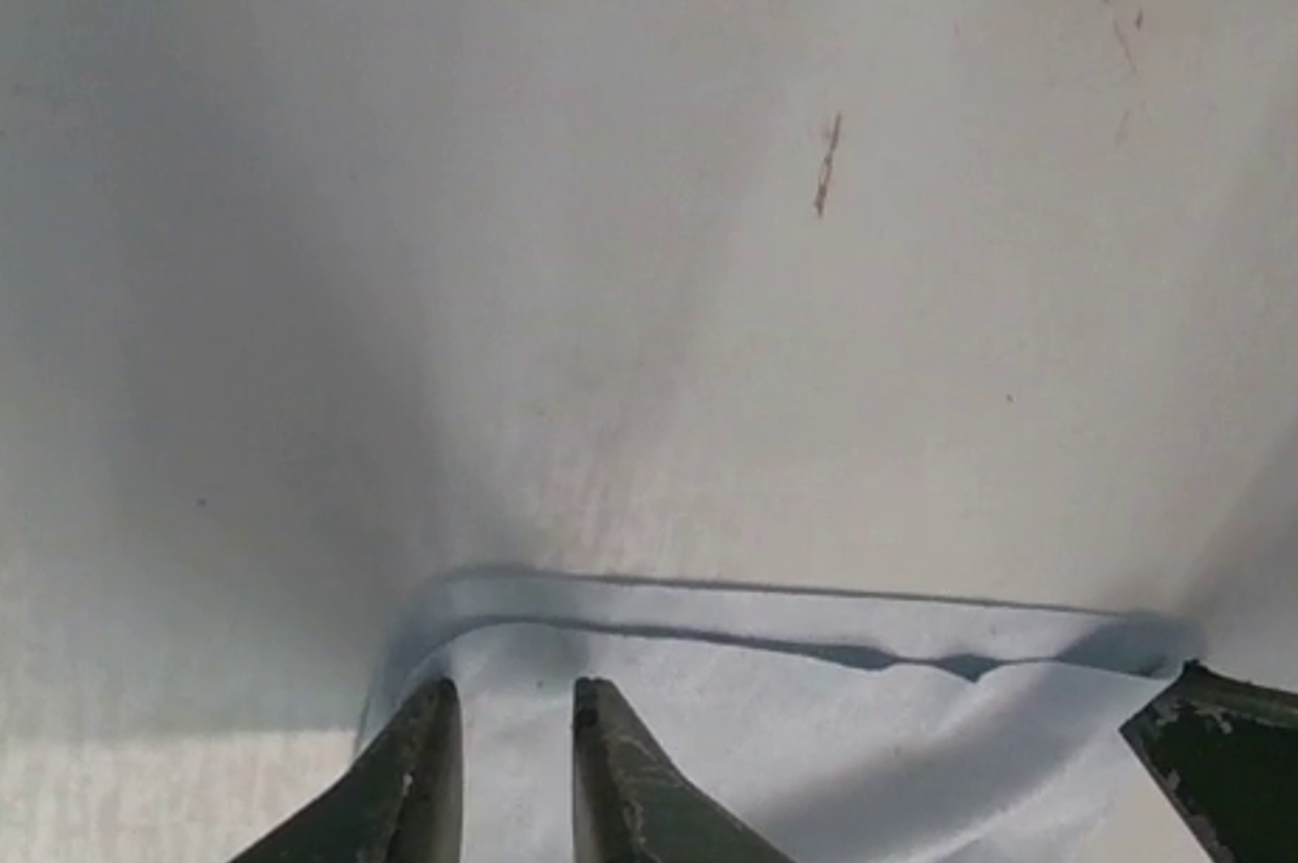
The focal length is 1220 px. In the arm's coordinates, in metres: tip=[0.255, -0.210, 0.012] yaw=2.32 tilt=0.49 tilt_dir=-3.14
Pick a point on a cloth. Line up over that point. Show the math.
Cloth: at (890, 723)
Going straight down, the gripper lands at: (497, 680)
Error right in the picture ≈ 0.062 m
Error up in the picture ≈ -0.023 m
Picture right, in the arm's axes = (cos(yaw), sin(yaw)) = (cos(2.32), sin(2.32)) = (-0.681, 0.732)
Picture up, in the arm's axes = (-sin(yaw), cos(yaw)) = (-0.732, -0.681)
Move = error right * picture right + error up * picture up = 0.062 * (-0.681, 0.732) + (-0.023) * (-0.732, -0.681) = (-0.025, 0.061) m
Target = tip + move = (0.255, -0.210) + (-0.025, 0.061) = (0.230, -0.149) m
Length of the move = sqrt((-0.025)^2 + 0.061^2) = 0.066 m
Lined up before the move (within 0.02 m)? 0.066 >= 0.02, so no
